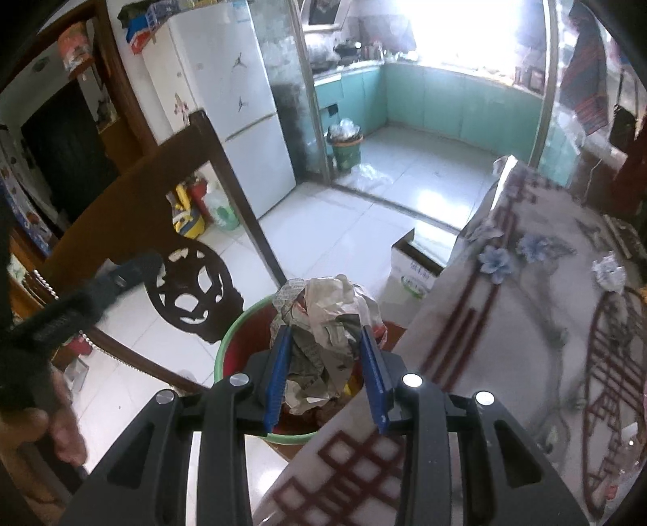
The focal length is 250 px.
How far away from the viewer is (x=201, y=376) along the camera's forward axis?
1035mm

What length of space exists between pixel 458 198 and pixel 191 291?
1689mm

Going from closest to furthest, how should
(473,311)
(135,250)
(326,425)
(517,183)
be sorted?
1. (326,425)
2. (473,311)
3. (135,250)
4. (517,183)

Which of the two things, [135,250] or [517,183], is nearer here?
[135,250]

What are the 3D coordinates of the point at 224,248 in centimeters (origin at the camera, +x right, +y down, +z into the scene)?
(-66.1, -16.2, 154.3)

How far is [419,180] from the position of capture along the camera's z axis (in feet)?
5.460

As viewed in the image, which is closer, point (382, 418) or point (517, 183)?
point (382, 418)

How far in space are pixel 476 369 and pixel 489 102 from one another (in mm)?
2485

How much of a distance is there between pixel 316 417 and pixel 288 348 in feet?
1.273

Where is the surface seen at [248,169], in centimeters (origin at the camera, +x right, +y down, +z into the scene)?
(-47.0, -63.5, 138.8)

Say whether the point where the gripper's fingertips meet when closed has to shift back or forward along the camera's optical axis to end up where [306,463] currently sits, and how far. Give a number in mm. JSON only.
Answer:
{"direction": "forward", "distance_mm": 67}

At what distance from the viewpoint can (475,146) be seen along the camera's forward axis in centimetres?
193.3

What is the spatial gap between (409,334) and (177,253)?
1.294ft

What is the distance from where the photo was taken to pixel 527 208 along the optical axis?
344 millimetres

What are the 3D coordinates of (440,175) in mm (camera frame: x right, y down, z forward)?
(899, -751, 1672)

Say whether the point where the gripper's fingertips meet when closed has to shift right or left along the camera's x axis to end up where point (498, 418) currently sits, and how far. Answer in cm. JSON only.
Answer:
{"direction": "right", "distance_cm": 5.2}

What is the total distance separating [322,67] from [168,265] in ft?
6.163

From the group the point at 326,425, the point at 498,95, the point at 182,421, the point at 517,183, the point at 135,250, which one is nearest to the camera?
the point at 182,421

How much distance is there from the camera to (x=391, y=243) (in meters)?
1.331

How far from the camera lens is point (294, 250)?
1416 mm

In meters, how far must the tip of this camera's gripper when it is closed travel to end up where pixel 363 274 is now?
1.126

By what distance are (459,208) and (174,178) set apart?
5.269 feet

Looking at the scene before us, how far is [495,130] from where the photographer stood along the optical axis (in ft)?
5.414

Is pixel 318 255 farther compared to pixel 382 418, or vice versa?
pixel 318 255

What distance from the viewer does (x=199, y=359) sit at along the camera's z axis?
3.578 feet

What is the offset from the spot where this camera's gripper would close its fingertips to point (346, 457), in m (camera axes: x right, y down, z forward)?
(0.020, 0.141, 0.061)

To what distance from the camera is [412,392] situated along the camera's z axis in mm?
70
